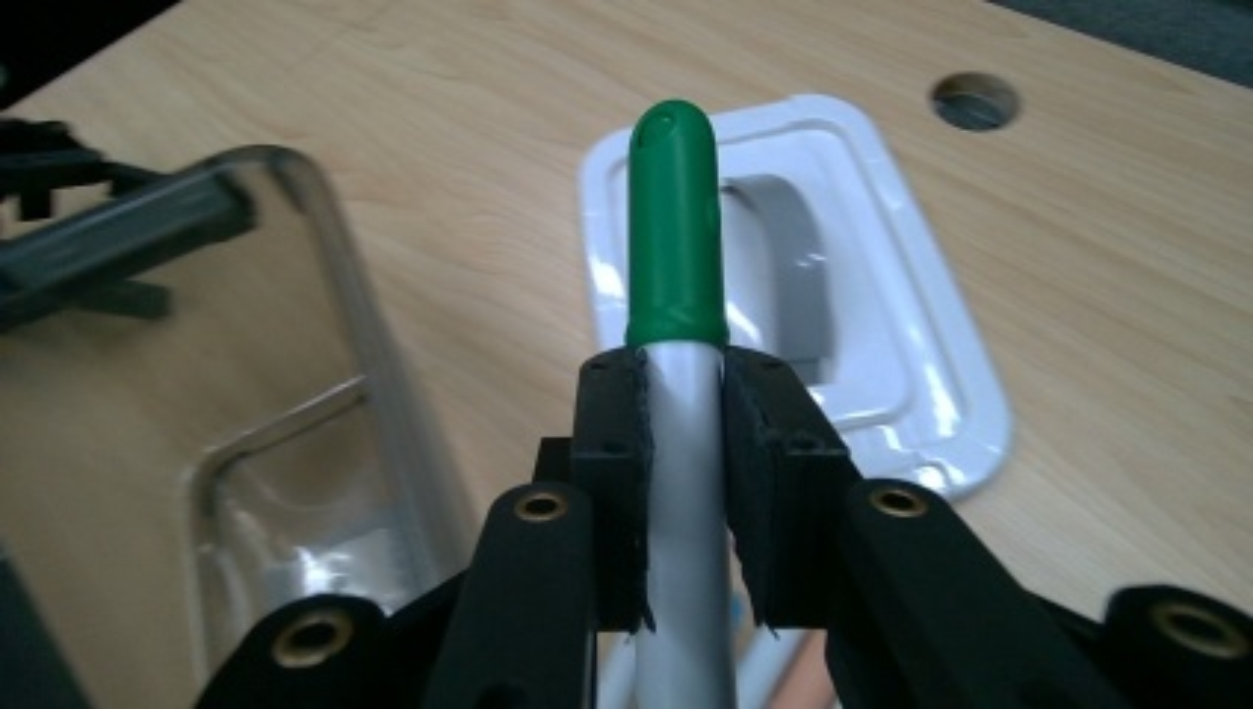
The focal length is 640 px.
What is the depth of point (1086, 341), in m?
0.294
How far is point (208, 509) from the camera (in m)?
0.303
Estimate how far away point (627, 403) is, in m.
0.085
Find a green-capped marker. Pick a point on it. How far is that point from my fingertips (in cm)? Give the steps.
Where the fingertips would meet: pixel (676, 392), depth ≈ 11.2 cm
Green-capped marker: pixel (672, 169), depth ≈ 10.8 cm
Ahead = object depth - fingertip depth = 10.8 - 11.2 = -0.4 cm
Right of the fingertips ≈ -0.1 cm
Down from the fingertips ≈ -3.8 cm
Distance = sqrt(ahead^2 + right^2 + down^2) = sqrt((-0.4)^2 + (-0.1)^2 + (-3.8)^2) = 3.8 cm
